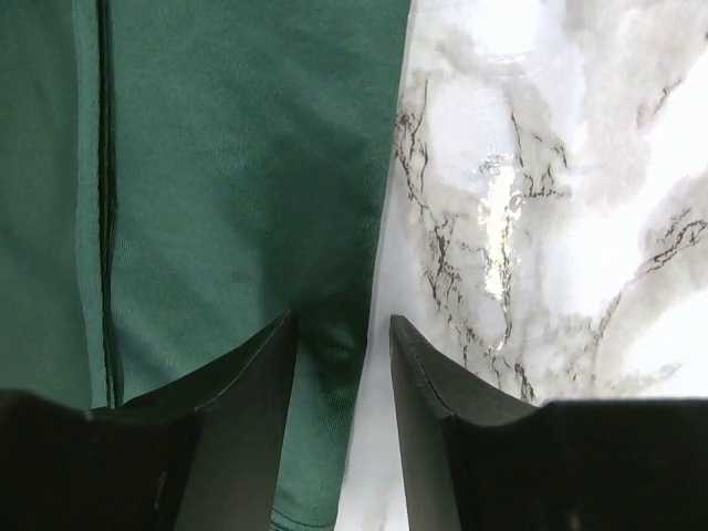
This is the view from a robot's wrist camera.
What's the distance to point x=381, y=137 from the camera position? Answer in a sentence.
It's roughly 133 millimetres from the lens.
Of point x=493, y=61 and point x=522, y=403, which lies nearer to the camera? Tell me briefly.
Point x=522, y=403, I think.
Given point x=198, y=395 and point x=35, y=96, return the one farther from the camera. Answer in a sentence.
The more distant is point x=35, y=96.
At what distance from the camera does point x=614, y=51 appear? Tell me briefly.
123 millimetres from the camera.
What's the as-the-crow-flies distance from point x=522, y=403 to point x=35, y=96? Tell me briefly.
Somewhere around 162 millimetres.
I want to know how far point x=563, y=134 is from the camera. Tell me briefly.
131 millimetres.
